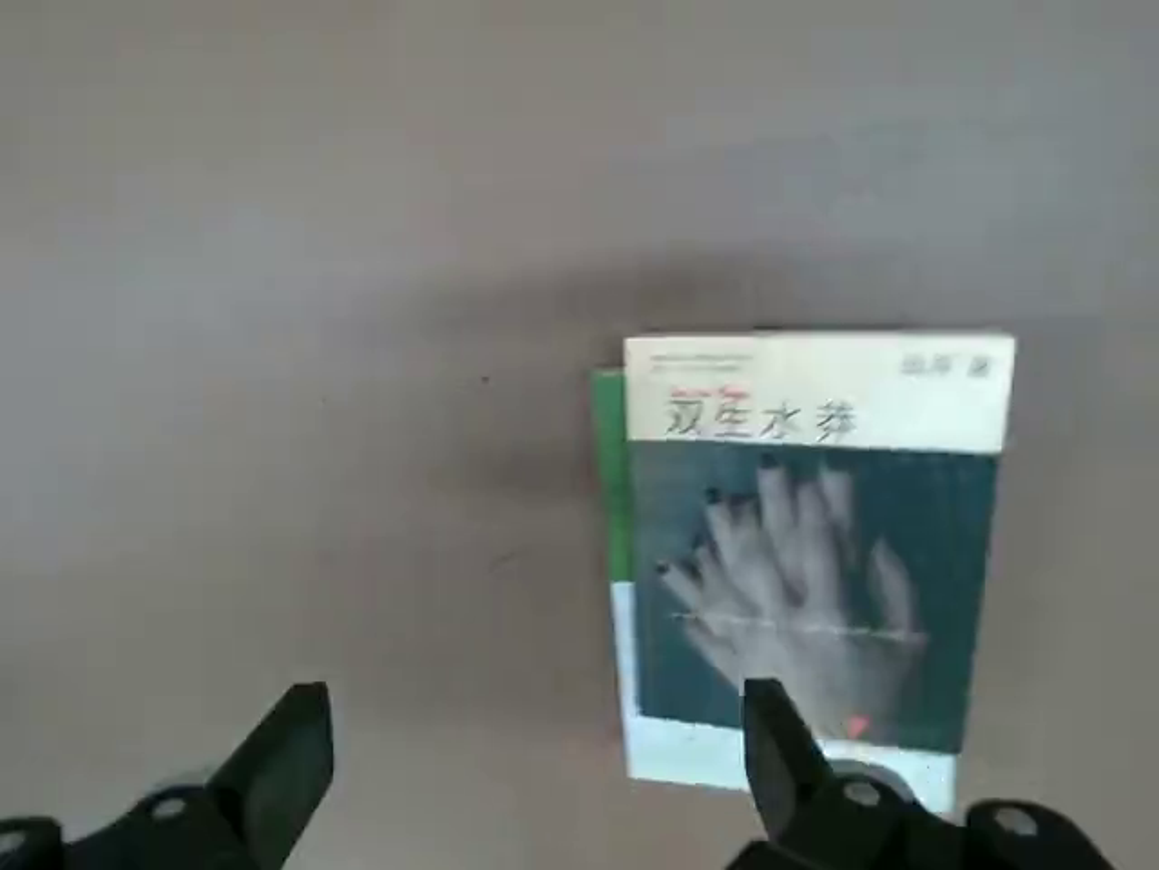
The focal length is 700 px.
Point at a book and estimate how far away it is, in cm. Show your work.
Location: (810, 472)
Opposite edges: (631, 561), (984, 573)
Size in pixels = sqrt((984 - 631)**2 + (573 - 561)**2) = 353 px
Actual size ~ 16.6 cm
Distance = focal length * actual size / size in pixels = 700 * 16.6 / 353 = 32.9 cm
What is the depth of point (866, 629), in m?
0.344
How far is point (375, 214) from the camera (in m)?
0.401
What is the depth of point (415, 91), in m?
0.379
